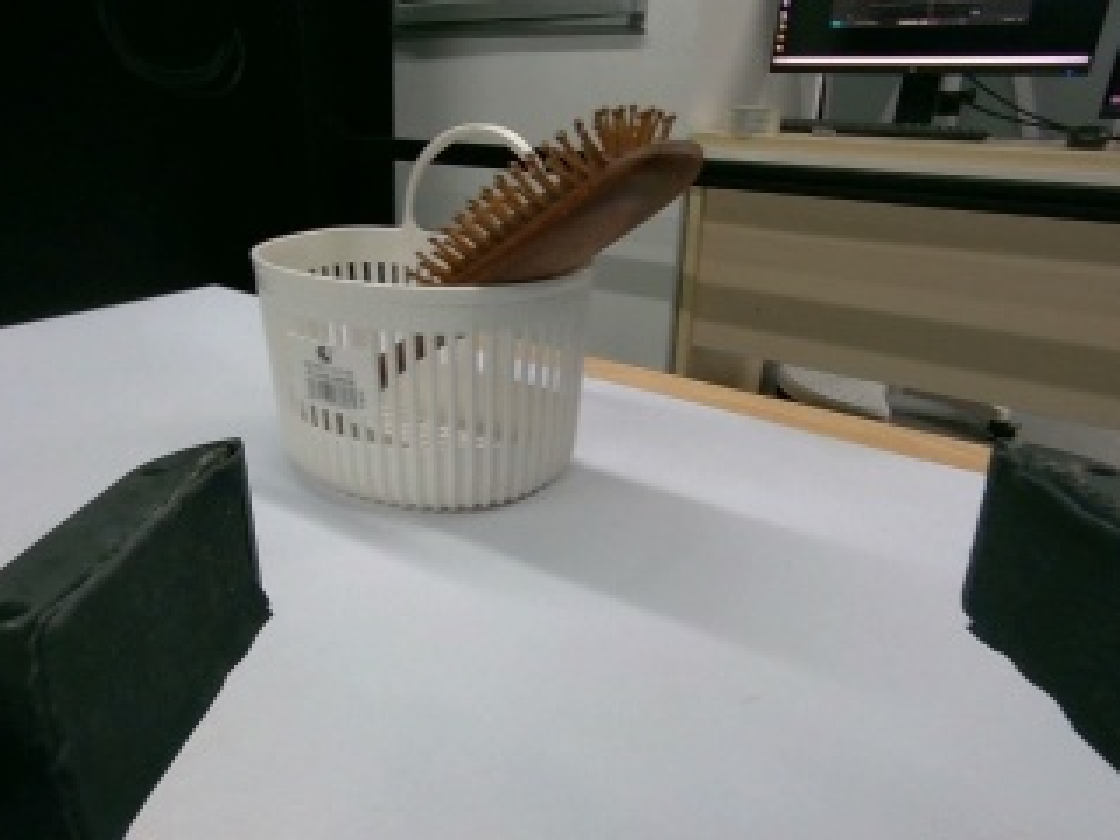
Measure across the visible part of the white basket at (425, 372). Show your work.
Real size ≈ 13.9 cm
Opposite edges: (271, 349), (585, 297)
Size in the image = √((585 - 271)² + (349 - 297)²) = 318 px
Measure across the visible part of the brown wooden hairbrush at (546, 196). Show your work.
Real size ≈ 4.4 cm
Opposite edges: (521, 163), (592, 258)
Size in the image = √((592 - 521)² + (258 - 163)²) = 119 px
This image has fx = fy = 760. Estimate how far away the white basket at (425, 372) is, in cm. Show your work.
Distance = focal length · real size / size in the image = 760 · 13.9 / 318 = 33.2 cm
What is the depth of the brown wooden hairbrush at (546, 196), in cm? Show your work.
Distance = focal length · real size / size in the image = 760 · 4.4 / 119 = 28.1 cm
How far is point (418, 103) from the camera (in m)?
1.722
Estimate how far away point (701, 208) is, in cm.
146.9
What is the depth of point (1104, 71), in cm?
136.9
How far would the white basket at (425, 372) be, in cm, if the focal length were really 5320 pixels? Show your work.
Distance = focal length · real size / size in the image = 5320 · 13.9 / 318 = 232.5 cm
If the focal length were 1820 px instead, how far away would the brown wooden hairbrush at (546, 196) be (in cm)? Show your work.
Distance = focal length · real size / size in the image = 1820 · 4.4 / 119 = 67.3 cm
